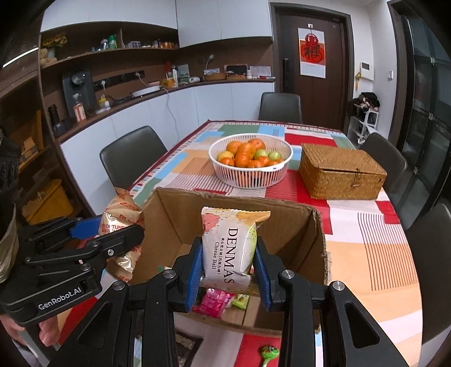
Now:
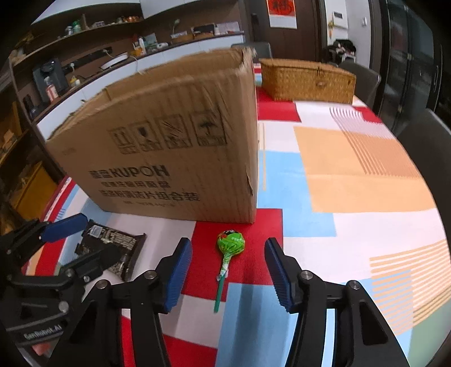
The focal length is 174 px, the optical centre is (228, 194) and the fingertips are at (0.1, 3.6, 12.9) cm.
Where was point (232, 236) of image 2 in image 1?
[273, 352]
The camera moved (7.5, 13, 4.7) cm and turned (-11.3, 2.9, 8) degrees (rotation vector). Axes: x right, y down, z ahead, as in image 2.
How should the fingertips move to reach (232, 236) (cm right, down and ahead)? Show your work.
Same point in image 1: (273, 352)
Lens distortion: too large to triangulate
Estimated depth ≈ 15.1 cm
Right of the camera = (x - centre x) * depth / focal length = (232 - 228) * 15.1 / 174 = 0.3 cm
Down from the camera = (y - centre y) * depth / focal length = (236 - 194) * 15.1 / 174 = 3.6 cm
Offset = (right, down, depth) - fingertips = (0.3, 3.6, 15.1) - (0.1, 3.6, 12.9) = (0.2, 0.0, 2.2) cm
Between the fingers? no
